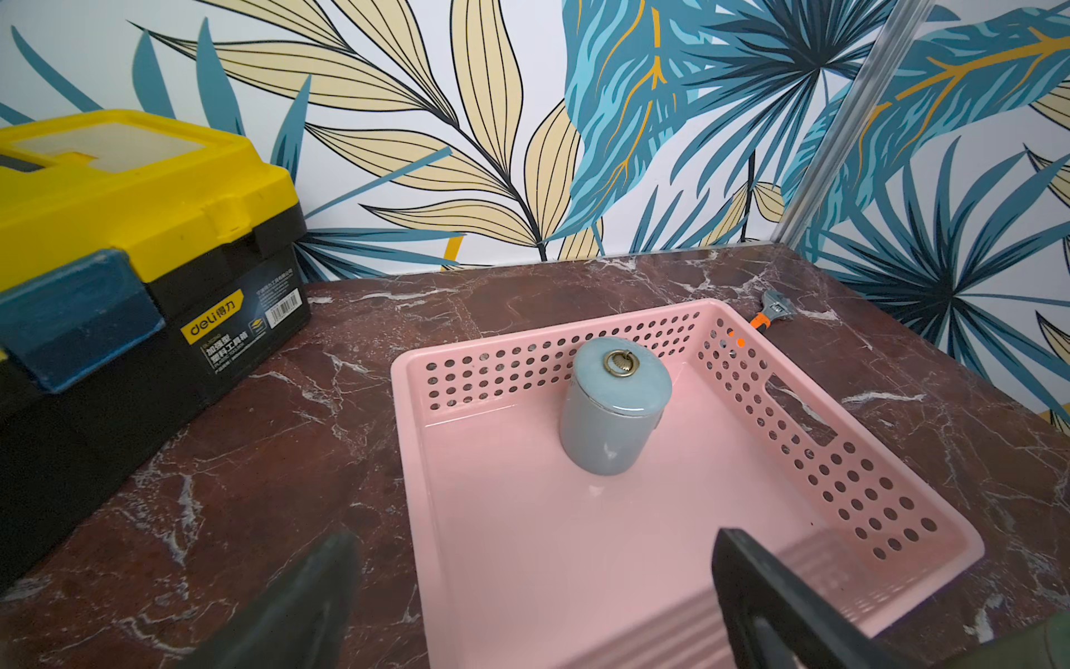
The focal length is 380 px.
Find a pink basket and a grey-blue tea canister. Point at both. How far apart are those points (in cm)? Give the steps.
Pink basket: pixel (562, 561), depth ~ 27.5 cm
Grey-blue tea canister: pixel (618, 396), depth ~ 27.7 cm
Difference across the image ~ 12.1 cm
Depth difference = 27.7 - 27.5 = 0.2 cm
Straight-line distance = sqrt(difference across the image**2 + depth difference**2) = sqrt(12.1**2 + 0.2**2) = 12.1 cm
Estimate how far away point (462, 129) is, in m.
0.463
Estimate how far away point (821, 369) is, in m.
0.477
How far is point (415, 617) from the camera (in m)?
0.243
